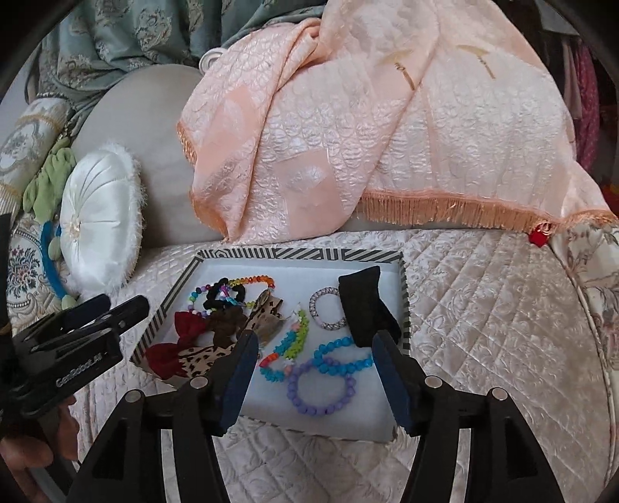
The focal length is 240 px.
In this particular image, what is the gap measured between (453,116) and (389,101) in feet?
0.336

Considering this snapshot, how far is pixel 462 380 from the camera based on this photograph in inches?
7.63

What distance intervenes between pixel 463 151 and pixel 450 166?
35mm

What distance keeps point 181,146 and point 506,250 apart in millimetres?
647

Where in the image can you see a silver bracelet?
(321,310)

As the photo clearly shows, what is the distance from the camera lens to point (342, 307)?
0.291 metres

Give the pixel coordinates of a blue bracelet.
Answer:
(341,360)

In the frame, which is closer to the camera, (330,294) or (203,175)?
(330,294)

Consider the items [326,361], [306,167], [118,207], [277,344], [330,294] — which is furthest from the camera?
[118,207]

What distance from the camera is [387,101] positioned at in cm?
25.2

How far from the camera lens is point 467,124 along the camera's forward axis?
0.245 metres

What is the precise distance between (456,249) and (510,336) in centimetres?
16.8

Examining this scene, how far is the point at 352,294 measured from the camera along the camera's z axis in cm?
26.8

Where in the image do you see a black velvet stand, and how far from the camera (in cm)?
(368, 310), 24.4 cm

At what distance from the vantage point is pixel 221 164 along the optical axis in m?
0.344

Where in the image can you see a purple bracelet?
[321, 391]

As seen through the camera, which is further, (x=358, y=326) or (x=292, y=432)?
(x=358, y=326)

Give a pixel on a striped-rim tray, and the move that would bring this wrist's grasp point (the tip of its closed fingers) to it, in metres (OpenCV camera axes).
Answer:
[302,254], offset (-0.014, -0.065, 0.208)

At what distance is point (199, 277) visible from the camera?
38.4cm

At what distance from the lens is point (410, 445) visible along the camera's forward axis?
0.162 meters

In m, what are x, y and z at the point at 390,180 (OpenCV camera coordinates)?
(0.116, -0.137, 0.316)

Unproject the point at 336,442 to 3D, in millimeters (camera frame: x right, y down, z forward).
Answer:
(23, 155, 181)
